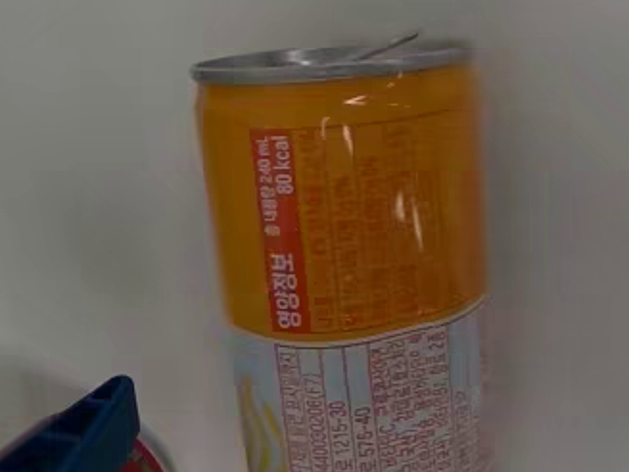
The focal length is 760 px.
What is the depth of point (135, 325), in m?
0.20
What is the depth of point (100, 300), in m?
0.20
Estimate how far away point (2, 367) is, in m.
0.22
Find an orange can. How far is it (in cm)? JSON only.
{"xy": [357, 384], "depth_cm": 12.7}
